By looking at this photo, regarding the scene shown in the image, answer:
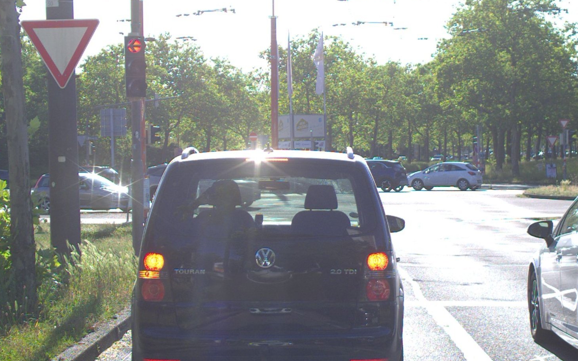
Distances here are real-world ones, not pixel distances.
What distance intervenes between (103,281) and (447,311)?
11.8 ft

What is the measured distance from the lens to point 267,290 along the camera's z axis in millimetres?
8058

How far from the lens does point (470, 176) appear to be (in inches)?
2728

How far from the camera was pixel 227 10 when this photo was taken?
32853 mm

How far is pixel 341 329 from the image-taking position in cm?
793

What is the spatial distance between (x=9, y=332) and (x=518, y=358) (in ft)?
13.2

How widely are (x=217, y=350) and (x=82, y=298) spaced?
534cm

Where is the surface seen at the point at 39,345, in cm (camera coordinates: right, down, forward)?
(-188, 124, 1025)

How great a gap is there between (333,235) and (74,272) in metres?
5.56

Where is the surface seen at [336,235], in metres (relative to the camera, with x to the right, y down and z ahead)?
(0.34, 0.38, 9.58)

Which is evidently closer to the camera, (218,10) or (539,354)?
(539,354)

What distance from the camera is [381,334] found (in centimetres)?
805

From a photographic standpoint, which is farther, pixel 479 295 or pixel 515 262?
pixel 515 262

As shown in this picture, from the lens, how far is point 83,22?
14.6 metres

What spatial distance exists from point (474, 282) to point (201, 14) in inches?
668

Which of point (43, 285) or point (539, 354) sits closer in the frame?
point (539, 354)

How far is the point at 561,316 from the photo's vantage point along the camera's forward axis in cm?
1108

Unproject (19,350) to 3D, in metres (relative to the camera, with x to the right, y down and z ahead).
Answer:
(-1.94, 1.22, 9.78)

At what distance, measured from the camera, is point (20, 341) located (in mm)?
10433

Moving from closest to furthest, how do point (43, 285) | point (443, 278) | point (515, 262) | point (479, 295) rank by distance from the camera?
point (43, 285) < point (479, 295) < point (443, 278) < point (515, 262)

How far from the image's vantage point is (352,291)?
8052mm

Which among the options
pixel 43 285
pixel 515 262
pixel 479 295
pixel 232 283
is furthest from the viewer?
pixel 515 262

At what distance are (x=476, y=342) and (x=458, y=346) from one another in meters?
0.28
